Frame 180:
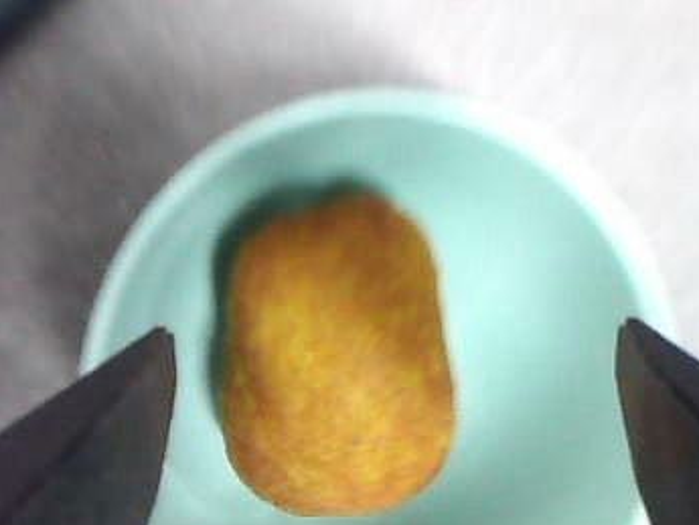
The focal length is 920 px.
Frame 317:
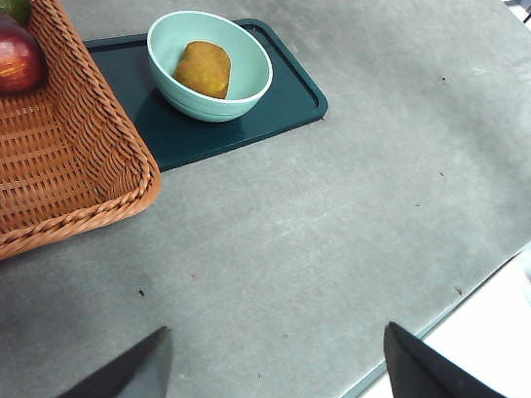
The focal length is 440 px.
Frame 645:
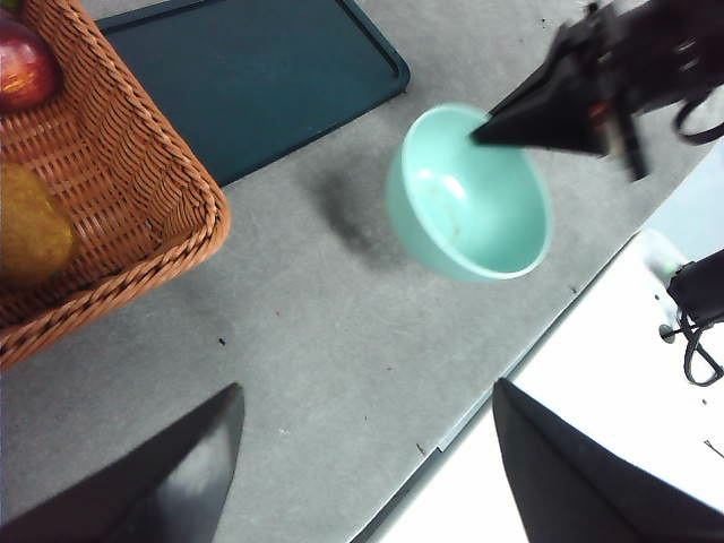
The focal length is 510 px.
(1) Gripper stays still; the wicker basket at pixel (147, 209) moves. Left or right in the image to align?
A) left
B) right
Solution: B) right
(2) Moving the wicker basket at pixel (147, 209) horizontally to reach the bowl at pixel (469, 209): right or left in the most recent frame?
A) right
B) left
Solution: A) right
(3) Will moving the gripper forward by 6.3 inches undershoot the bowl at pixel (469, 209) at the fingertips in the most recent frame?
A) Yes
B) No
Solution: A) Yes
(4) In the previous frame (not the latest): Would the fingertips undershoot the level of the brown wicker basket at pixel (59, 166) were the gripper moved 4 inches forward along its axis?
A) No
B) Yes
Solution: B) Yes
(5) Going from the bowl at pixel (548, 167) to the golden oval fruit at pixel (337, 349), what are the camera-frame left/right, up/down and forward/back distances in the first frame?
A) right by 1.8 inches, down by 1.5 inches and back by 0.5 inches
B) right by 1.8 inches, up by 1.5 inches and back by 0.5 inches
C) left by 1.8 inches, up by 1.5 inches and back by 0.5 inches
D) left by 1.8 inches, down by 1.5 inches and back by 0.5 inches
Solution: D) left by 1.8 inches, down by 1.5 inches and back by 0.5 inches
